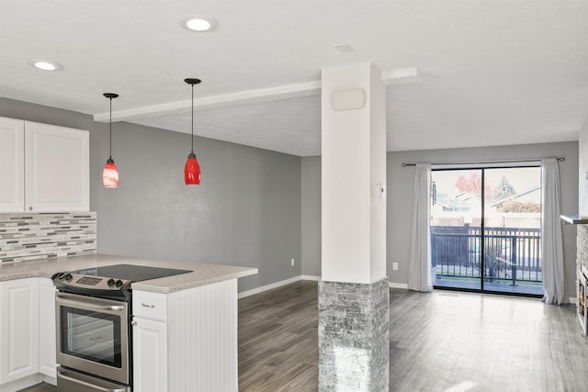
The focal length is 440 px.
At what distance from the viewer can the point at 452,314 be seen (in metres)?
5.91

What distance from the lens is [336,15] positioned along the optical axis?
216cm

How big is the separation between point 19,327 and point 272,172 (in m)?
4.85

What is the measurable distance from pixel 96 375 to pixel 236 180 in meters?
4.03

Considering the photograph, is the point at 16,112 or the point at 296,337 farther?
the point at 296,337

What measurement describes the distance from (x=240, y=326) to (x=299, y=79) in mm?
3215

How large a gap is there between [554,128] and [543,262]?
2.23m

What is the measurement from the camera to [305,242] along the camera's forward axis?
859cm

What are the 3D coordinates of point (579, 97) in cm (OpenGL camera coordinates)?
(251, 87, -388)

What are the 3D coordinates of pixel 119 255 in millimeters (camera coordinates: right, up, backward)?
(-1854, -636, -4699)

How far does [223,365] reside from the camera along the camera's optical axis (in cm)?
314

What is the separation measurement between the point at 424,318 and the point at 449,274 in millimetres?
2274

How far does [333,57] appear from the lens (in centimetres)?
280

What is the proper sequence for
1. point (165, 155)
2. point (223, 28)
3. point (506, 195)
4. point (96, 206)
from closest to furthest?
point (223, 28), point (96, 206), point (165, 155), point (506, 195)

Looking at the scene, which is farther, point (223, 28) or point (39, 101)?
point (39, 101)

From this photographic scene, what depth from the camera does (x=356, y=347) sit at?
2963 mm

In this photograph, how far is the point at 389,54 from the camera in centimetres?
275

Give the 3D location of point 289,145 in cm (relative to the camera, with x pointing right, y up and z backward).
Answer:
(-7, 80, -697)

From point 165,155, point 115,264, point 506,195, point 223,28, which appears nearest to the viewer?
point 223,28

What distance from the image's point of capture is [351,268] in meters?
3.01

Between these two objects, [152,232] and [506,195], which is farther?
[506,195]

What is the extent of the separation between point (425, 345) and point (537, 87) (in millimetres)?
2705

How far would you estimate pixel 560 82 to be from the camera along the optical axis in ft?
11.1
